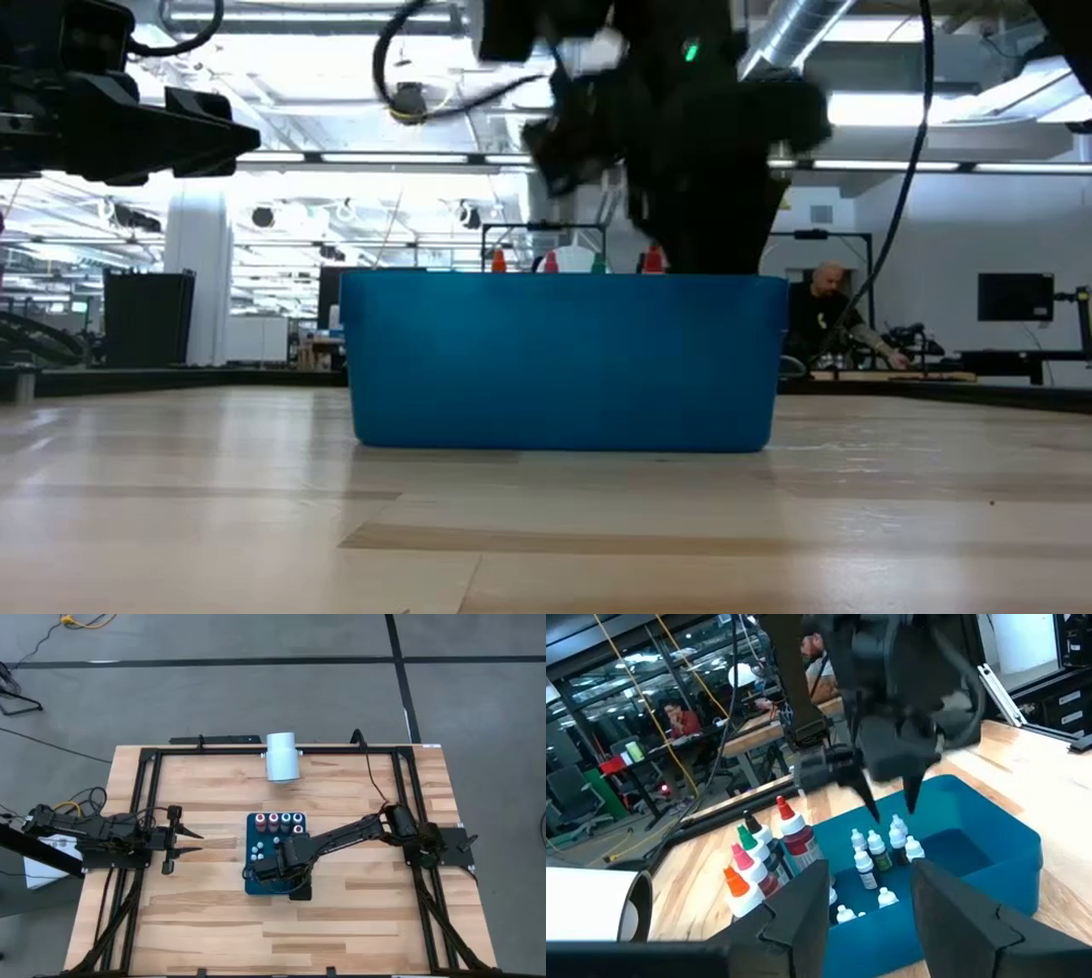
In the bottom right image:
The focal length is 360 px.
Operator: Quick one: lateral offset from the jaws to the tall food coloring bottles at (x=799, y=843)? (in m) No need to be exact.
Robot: 0.06m left or so.
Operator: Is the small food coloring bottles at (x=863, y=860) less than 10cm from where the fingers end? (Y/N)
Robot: N
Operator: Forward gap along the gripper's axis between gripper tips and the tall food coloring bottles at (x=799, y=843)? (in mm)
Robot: Around 254mm forward.
